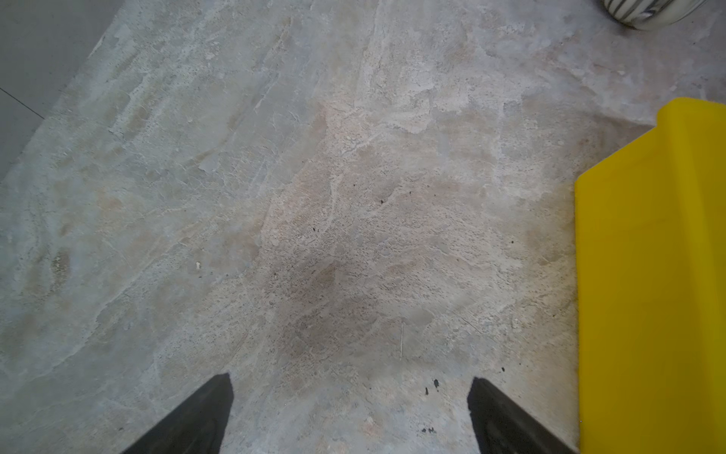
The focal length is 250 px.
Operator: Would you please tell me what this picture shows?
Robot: A gripper's two dark fingertips reach in over a mottled, stone-like surface, with a yellow object at the right and part of a striped, rounded object at the top right.
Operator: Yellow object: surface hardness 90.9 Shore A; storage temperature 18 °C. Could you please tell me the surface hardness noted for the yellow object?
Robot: 90.9 Shore A
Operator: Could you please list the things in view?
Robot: Yellow object, striped rounded object, two dark gripper fingertips, small dark specks
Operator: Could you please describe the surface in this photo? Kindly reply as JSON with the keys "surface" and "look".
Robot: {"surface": "stone-like floor or slab", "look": "mottled grey and beige with small dark specks"}
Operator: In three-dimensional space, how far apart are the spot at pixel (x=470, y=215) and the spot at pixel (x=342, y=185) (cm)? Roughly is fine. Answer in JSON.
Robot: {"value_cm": 11}
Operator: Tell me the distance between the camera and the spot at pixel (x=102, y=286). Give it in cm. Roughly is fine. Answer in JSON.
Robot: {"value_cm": 17}
